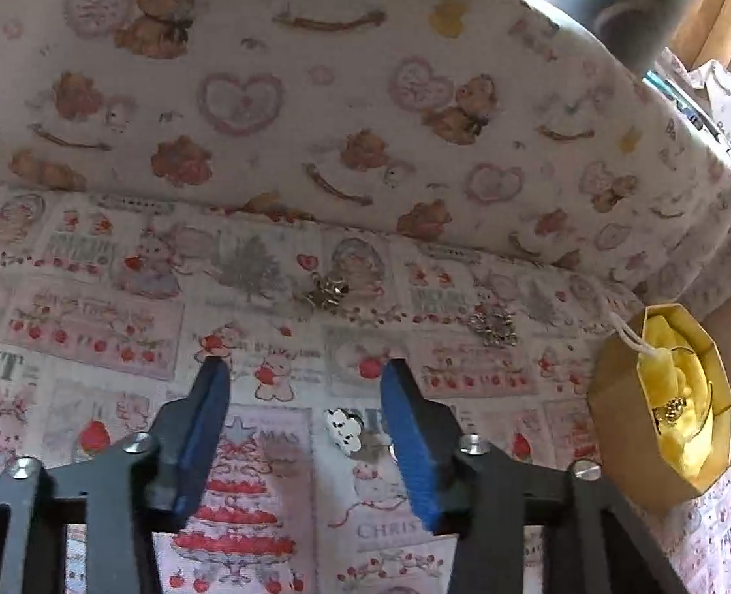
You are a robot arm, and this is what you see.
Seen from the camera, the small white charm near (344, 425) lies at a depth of 14.2cm.
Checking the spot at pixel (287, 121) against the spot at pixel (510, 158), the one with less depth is the spot at pixel (287, 121).
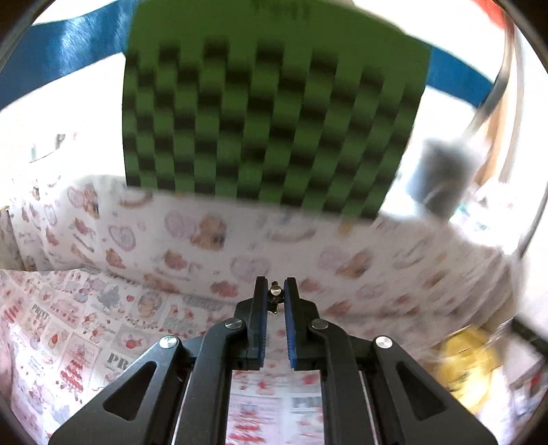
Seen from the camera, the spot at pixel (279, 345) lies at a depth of 18.7cm.
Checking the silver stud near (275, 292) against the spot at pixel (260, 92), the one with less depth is the spot at pixel (260, 92).
